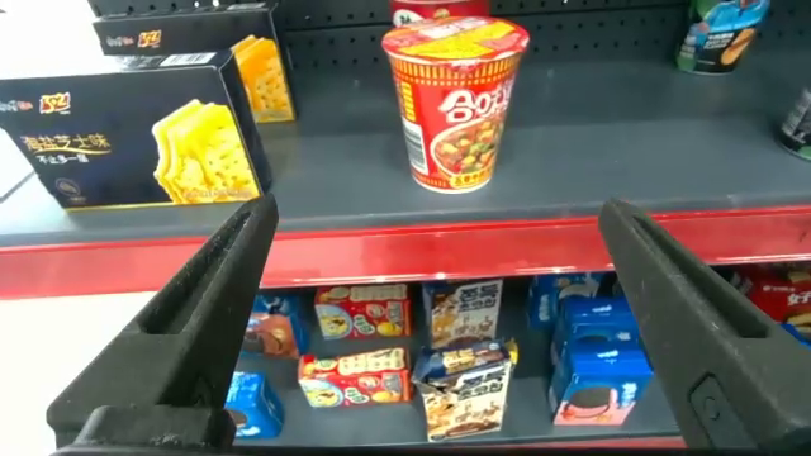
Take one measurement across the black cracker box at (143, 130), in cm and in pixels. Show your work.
Real size ≈ 15.7 cm
Endpoints: (11, 136), (255, 125)
Size in the image = √((255 − 11)² + (136 − 125)²) = 244 px
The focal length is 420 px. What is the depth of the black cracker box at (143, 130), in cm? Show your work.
Distance from the camera = focal length × real size / size in the image = 420 × 15.7 / 244 = 27.0 cm
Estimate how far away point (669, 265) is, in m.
0.095
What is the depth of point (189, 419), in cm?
6.1
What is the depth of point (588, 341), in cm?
53.5
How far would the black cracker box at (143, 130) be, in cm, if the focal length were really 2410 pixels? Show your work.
Distance from the camera = focal length × real size / size in the image = 2410 × 15.7 / 244 = 155.1 cm
